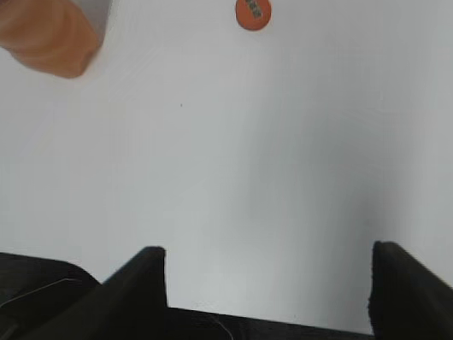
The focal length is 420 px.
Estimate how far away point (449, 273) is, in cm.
33.9
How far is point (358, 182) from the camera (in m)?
0.34
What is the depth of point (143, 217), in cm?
34.0
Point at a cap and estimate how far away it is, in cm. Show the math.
Pixel: (254, 13)
Edges: (236, 15), (271, 15)
Apparent size = 271 − 236 = 35 px
Actual size ≈ 2.9 cm
Depth = focal length × actual size / apparent size = 420 × 2.9 / 35 = 34.8 cm
